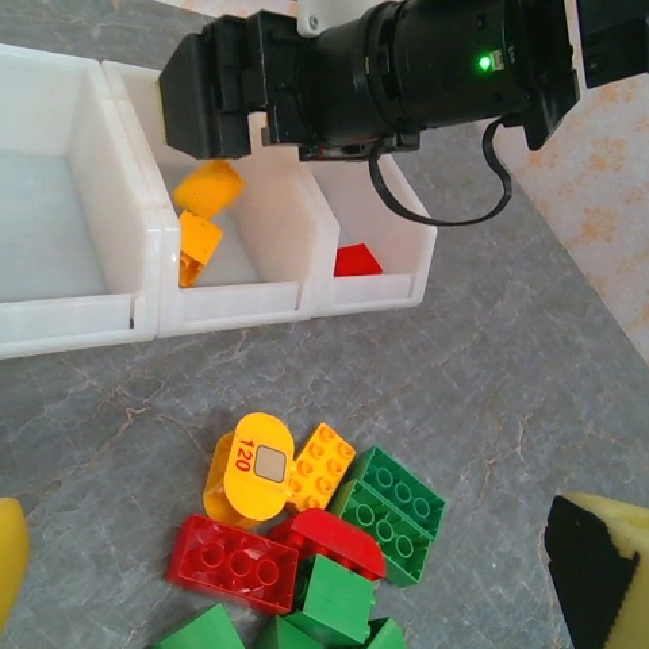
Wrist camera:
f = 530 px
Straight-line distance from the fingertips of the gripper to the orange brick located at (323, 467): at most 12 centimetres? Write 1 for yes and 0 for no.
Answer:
0
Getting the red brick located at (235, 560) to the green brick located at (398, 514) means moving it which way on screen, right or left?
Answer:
right
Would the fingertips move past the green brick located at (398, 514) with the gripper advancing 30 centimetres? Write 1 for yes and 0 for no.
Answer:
1
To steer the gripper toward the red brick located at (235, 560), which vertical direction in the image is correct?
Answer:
down
